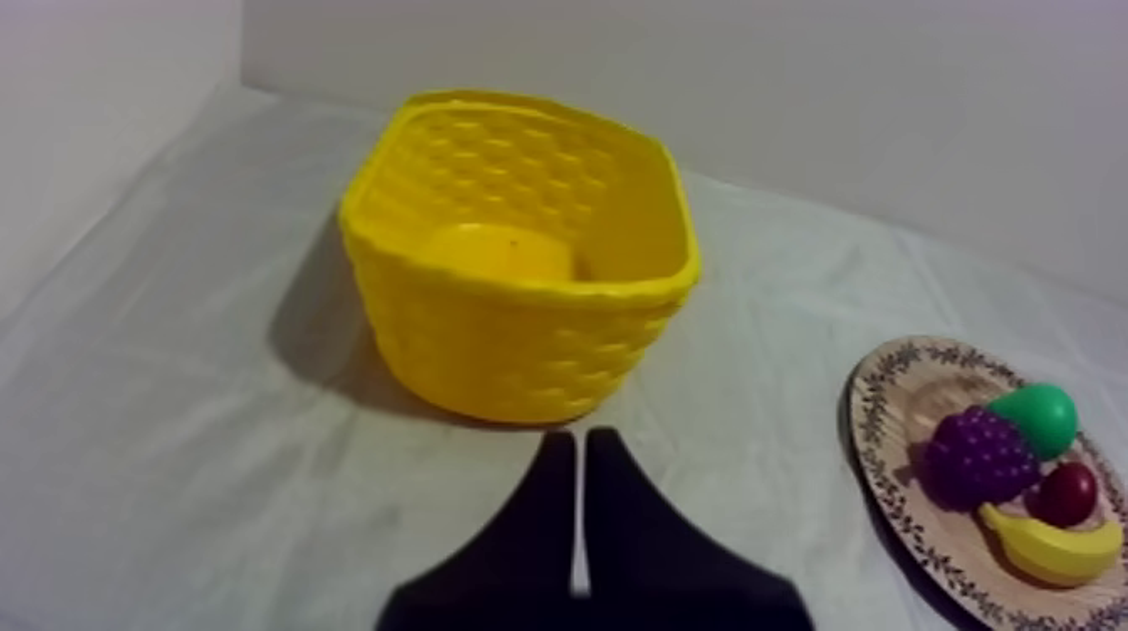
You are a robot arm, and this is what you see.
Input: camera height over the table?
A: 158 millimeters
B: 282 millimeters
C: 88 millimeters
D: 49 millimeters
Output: B: 282 millimeters
